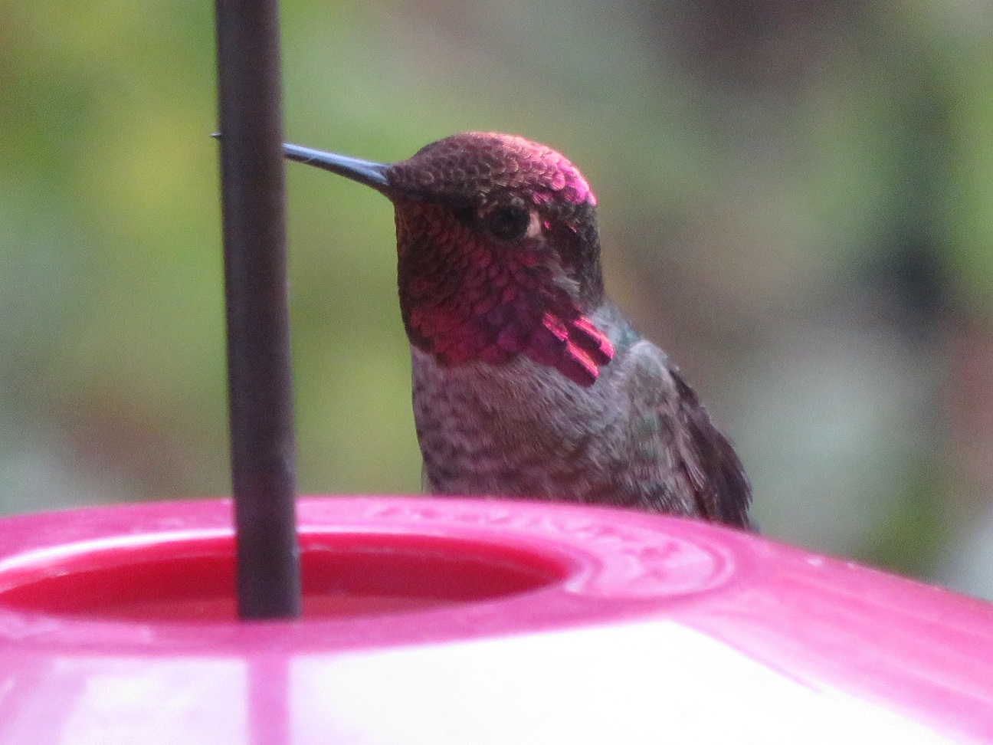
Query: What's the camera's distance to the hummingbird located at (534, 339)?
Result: 16.8 centimeters
